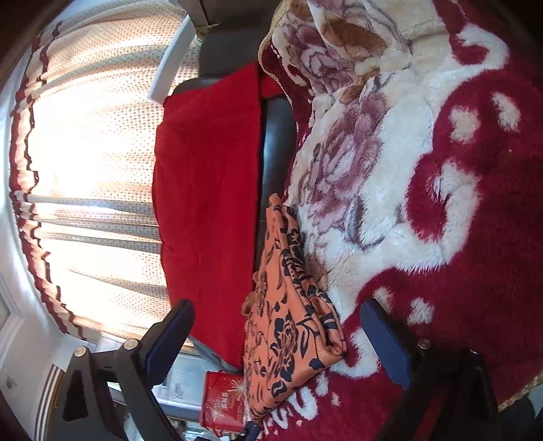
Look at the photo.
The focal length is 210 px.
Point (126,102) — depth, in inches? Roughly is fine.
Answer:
Roughly 26in.
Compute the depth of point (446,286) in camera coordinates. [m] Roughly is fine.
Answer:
Estimated at 0.08m.
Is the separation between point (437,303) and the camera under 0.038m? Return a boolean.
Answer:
False
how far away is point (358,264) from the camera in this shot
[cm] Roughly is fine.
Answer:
The depth is 17cm.
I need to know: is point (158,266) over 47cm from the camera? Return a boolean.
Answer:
True
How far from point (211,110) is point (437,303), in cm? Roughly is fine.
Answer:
Around 63cm.
